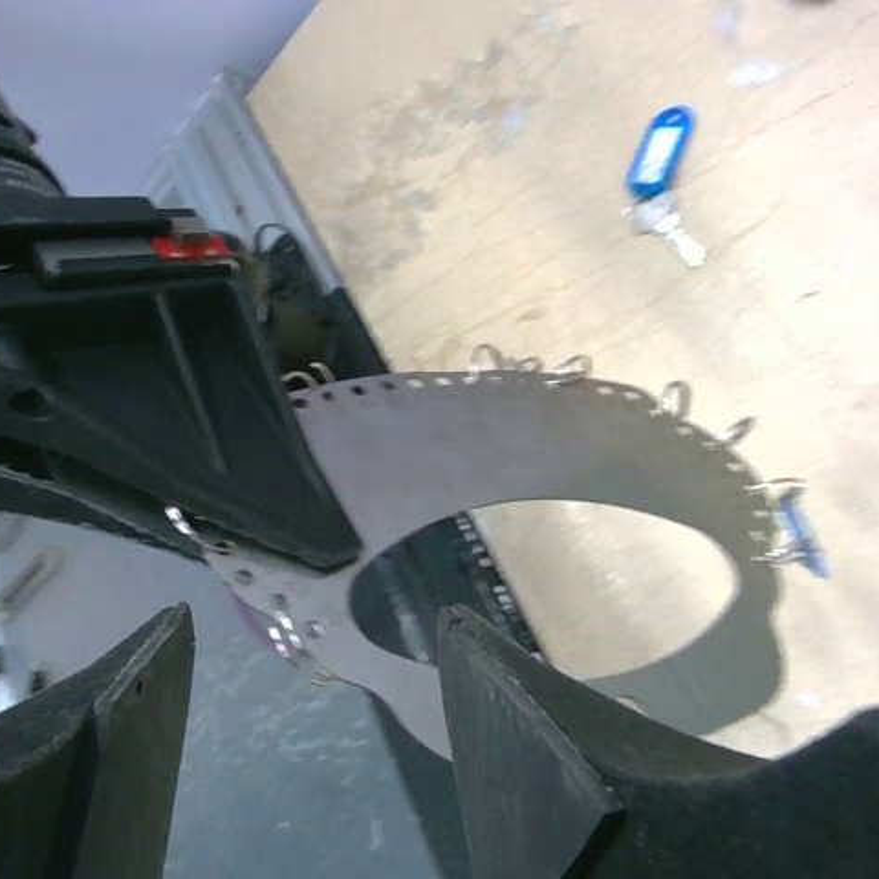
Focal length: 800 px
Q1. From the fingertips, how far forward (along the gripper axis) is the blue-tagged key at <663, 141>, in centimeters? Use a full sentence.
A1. The forward distance from the fingertips along the gripper's axis to the blue-tagged key at <663, 141> is 31.1 cm.

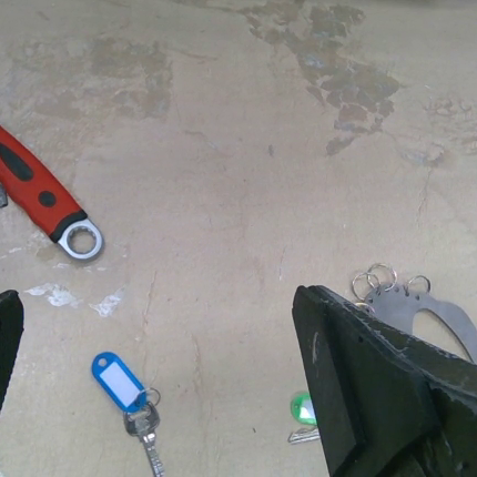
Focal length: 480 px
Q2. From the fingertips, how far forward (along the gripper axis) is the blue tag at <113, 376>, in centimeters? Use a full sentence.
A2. The forward distance from the fingertips along the gripper's axis to the blue tag at <113, 376> is 6.2 cm.

